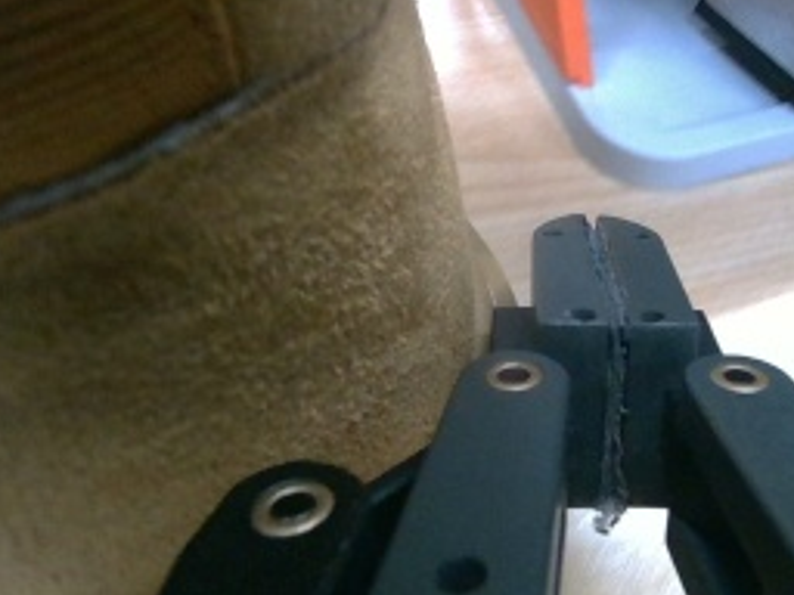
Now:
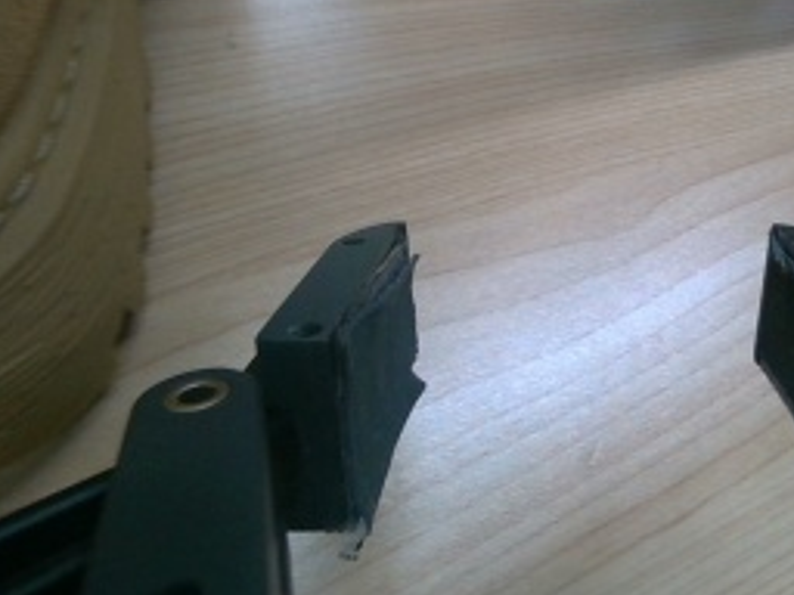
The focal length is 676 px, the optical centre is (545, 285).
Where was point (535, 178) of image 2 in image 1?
hidden
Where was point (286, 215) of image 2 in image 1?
hidden
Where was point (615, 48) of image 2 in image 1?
hidden
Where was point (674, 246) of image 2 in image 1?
out of view
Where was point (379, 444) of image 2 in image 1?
on the gripper
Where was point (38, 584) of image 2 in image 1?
on the gripper
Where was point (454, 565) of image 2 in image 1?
out of view
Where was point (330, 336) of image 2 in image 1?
on the gripper
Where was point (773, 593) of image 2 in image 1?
out of view
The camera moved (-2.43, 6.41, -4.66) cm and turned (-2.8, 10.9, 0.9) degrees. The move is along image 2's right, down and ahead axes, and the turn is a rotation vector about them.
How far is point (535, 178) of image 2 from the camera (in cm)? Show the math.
Same point in image 1: hidden, so can't triangulate
Depth: about 17.7 cm
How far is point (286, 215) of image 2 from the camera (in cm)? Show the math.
Same point in image 1: hidden, so can't triangulate
Depth: about 15.4 cm
